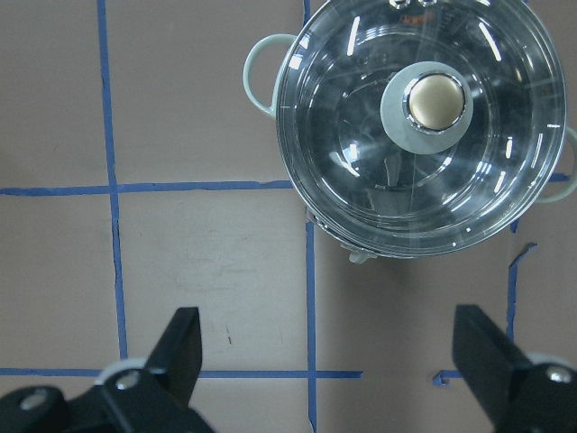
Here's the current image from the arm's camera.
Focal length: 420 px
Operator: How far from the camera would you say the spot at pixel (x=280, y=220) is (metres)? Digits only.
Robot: 0.507
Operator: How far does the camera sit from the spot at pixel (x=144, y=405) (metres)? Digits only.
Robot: 0.089
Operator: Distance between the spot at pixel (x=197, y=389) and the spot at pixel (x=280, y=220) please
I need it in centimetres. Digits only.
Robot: 24.2
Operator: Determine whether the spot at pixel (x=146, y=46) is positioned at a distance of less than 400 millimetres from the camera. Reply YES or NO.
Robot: NO
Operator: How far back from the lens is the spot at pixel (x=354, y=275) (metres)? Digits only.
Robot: 0.509
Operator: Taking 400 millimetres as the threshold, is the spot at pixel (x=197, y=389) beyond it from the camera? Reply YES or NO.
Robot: YES
